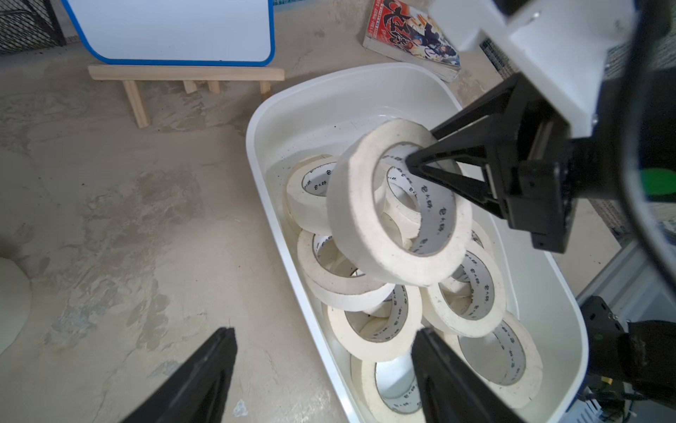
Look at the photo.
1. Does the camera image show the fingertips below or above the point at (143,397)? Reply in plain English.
In the camera image, the fingertips are above the point at (143,397).
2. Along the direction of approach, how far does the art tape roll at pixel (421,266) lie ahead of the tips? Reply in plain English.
The axial distance from the jaws to the art tape roll at pixel (421,266) is 2.5 in.
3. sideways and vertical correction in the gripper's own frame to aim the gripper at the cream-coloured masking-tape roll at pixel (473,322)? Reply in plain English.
To center the cream-coloured masking-tape roll at pixel (473,322) on the tool axis, the gripper moves 6.6 in to the right and 5.8 in down.
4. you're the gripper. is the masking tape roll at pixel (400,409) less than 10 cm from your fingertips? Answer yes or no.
no
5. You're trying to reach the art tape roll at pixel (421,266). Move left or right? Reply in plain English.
Relative to the end effector, the art tape roll at pixel (421,266) falls on the right.
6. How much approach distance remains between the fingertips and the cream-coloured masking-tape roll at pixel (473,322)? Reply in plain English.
Along the gripper's pointing direction, the cream-coloured masking-tape roll at pixel (473,322) lies ahead of the fingertips by 4.9 in.
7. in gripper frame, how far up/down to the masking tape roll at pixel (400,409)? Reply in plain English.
The up/down move of the end effector in its own frame that lines it up with the masking tape roll at pixel (400,409) is 9.7 in down.
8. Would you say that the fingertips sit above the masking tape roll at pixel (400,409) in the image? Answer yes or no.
Yes.
